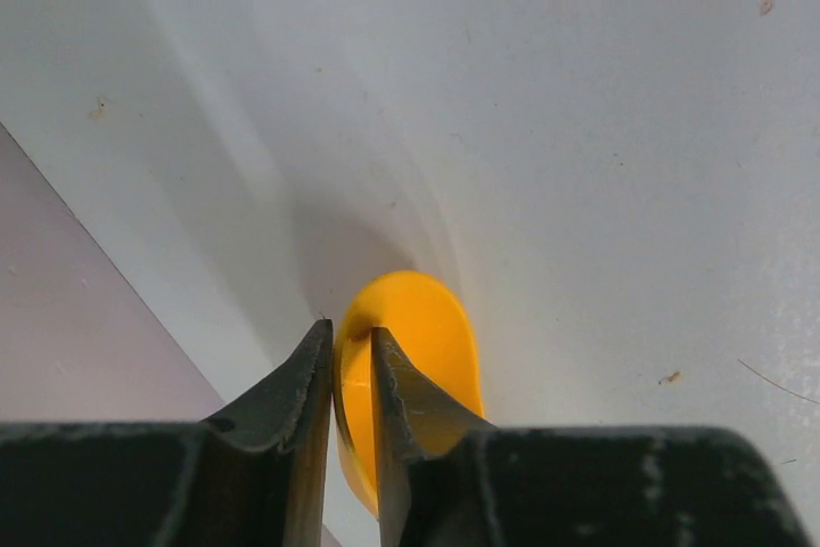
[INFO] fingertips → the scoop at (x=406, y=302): 0.025 m
